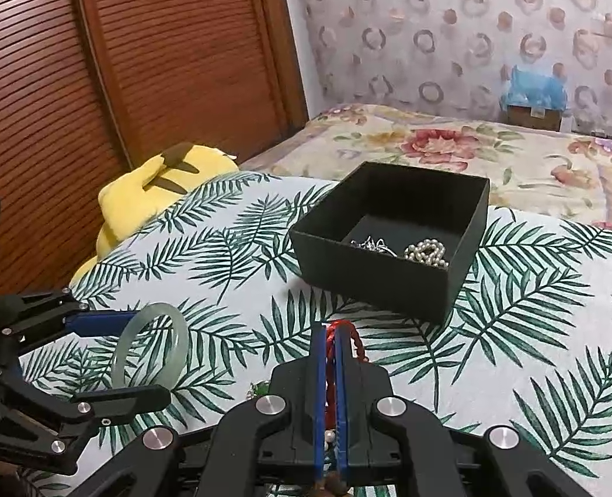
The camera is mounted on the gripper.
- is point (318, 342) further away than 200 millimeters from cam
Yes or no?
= No
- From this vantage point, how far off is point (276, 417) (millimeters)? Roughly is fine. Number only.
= 76
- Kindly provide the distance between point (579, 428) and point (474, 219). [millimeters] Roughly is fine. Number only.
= 168
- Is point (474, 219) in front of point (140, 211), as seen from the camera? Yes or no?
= Yes
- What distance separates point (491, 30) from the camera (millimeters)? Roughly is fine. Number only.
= 1502
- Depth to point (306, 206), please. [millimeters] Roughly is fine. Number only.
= 418
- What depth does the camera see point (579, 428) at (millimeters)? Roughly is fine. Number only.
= 148
